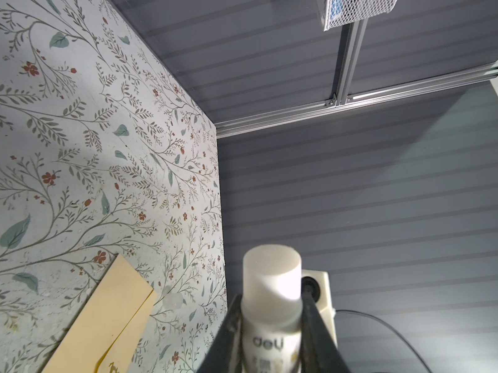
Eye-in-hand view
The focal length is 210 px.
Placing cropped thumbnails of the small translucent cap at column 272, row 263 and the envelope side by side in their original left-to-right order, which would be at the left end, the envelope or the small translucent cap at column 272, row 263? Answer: the envelope
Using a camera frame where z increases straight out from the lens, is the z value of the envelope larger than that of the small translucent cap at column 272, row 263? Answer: yes
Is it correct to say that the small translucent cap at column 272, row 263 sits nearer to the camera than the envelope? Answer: yes
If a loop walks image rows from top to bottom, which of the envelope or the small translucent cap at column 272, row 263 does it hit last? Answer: the envelope
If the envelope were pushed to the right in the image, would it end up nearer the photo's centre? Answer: yes
